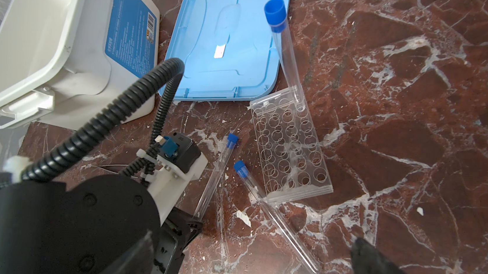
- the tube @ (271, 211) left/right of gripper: right
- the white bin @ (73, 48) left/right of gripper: left
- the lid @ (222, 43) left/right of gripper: left
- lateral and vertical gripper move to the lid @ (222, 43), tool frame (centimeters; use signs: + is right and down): -4.7, -6.1
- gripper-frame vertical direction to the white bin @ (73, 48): up
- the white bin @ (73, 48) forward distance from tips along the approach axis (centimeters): 22.3
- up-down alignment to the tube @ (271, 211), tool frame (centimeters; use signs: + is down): 11.9
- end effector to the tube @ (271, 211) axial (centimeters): 13.0
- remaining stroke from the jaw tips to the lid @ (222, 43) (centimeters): 35.1
